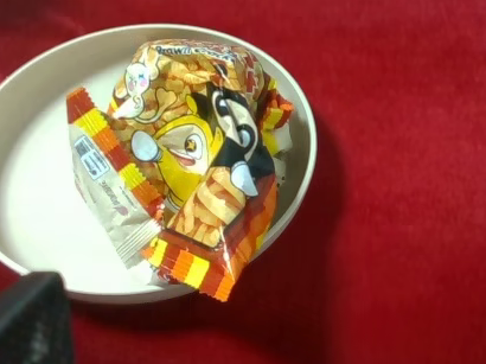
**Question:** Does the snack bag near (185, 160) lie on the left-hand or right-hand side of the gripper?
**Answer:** left

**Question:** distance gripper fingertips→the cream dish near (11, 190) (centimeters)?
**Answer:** 37.2

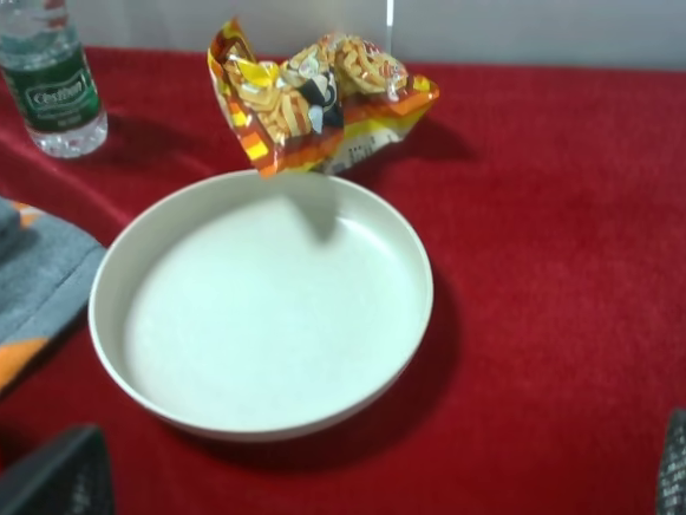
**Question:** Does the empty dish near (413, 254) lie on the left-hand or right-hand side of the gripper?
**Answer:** right

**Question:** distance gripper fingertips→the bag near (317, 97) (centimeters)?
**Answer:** 41.3

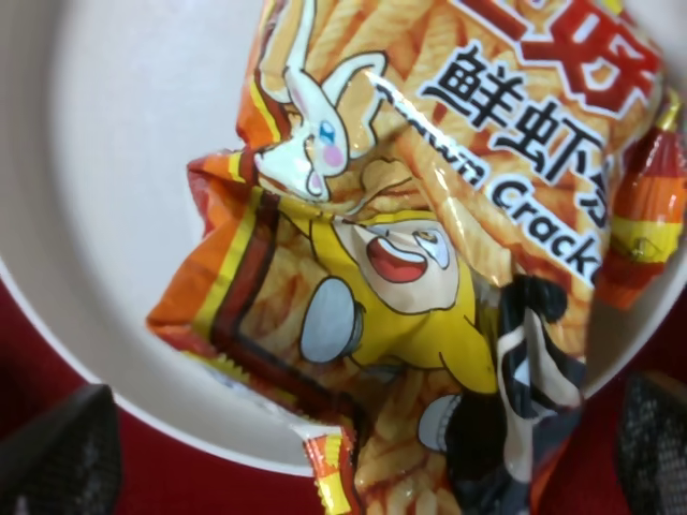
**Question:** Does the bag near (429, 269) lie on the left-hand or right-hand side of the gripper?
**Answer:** right

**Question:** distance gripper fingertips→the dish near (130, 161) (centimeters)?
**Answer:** 13.4

